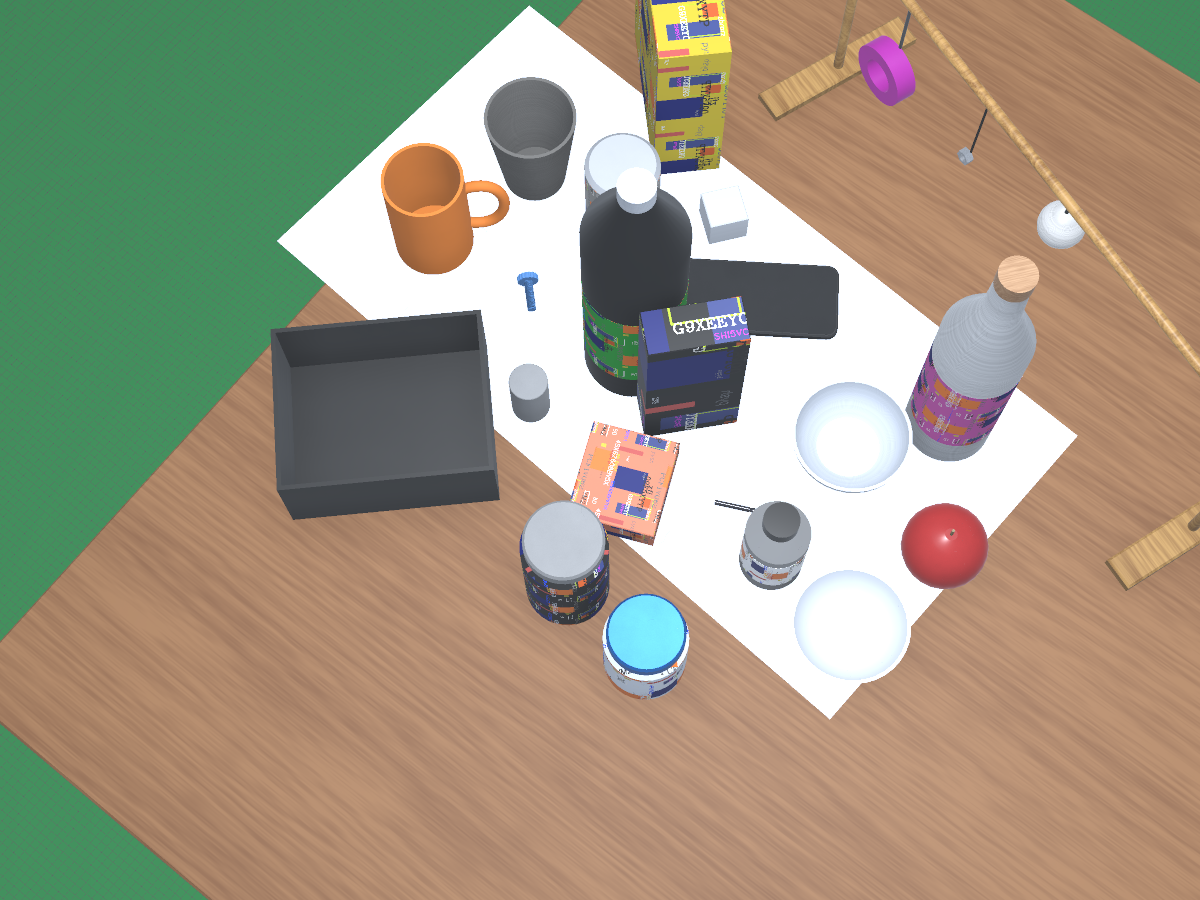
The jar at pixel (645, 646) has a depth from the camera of 1.4 m.
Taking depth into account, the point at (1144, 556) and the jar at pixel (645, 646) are 0.4 m apart.
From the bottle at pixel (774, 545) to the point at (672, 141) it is 0.4 m.
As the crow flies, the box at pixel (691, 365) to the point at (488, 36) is 1.3 m.
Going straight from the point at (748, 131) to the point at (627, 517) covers 0.4 m.
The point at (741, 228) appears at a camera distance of 1.6 m.
